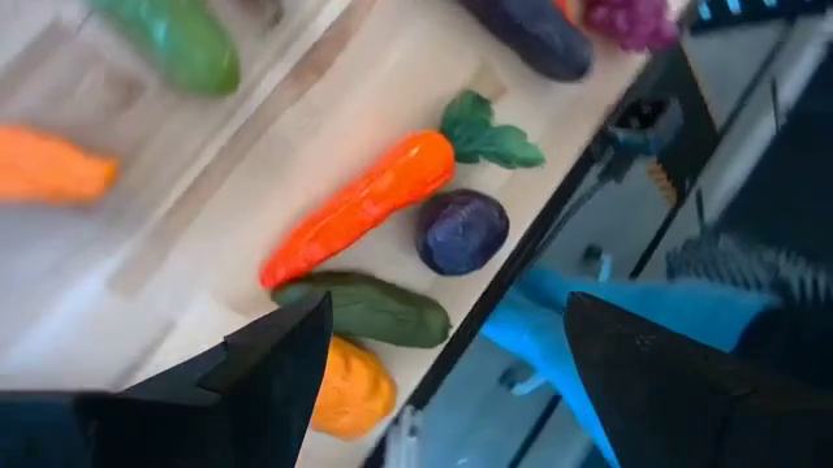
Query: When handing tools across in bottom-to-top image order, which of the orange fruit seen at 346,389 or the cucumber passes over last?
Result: The cucumber
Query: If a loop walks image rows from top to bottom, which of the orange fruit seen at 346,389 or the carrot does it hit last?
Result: The orange fruit
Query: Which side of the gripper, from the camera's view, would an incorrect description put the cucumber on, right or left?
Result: Right
